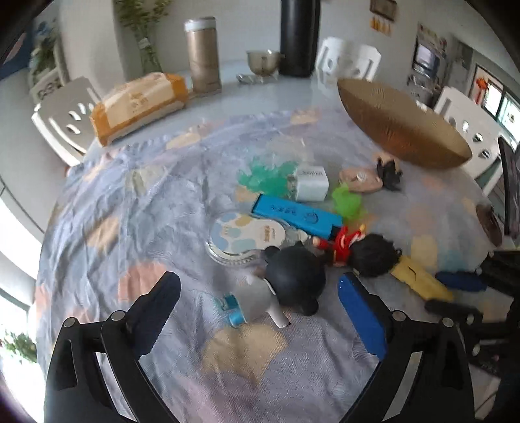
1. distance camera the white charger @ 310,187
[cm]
Maybe 17.0 centimeters.
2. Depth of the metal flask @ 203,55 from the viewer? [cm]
That's 31.3 centimeters.
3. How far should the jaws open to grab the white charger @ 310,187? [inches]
1.2 inches or so.
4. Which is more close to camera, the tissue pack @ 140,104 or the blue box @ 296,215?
The closer one is the blue box.
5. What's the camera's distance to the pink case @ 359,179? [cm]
Depth: 19.5 centimeters.
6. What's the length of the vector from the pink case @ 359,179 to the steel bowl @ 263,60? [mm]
My estimate is 495 millimeters.
